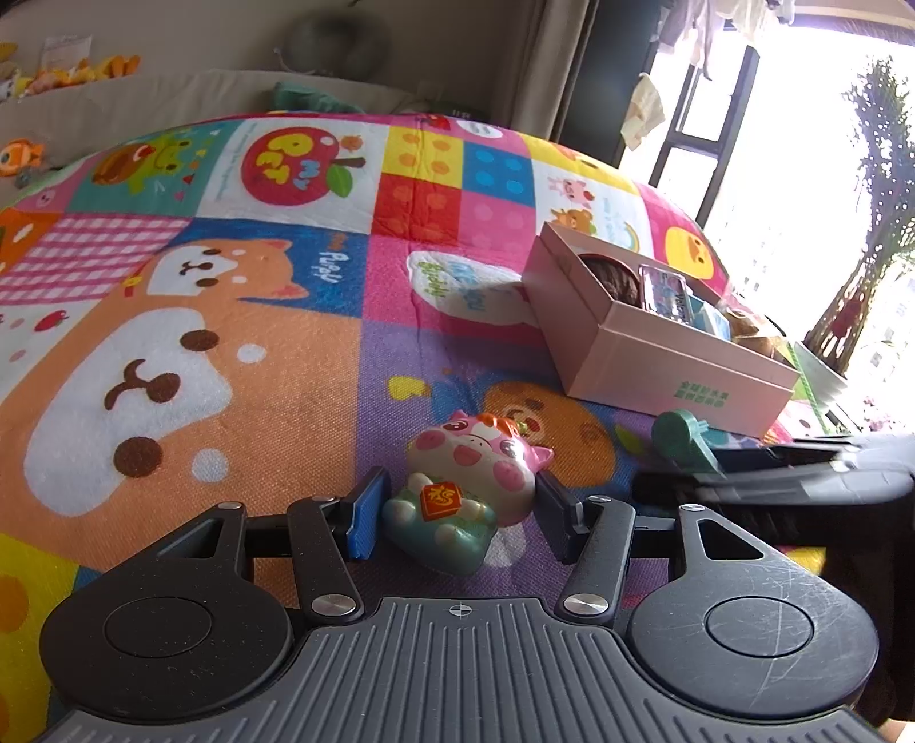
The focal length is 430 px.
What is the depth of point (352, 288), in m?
0.31
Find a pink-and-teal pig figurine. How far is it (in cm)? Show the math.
Position in the image: (474, 468)
Edge pixels: (409, 467), (524, 517)
Apparent span = √((524 - 409)² + (517 - 467)²) = 125 px
Actual span ≈ 4.1 cm
Depth = focal length · actual span / apparent span = 430 · 4.1 / 125 = 14.1 cm
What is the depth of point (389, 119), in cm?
50.1
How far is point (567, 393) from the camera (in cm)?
26.2
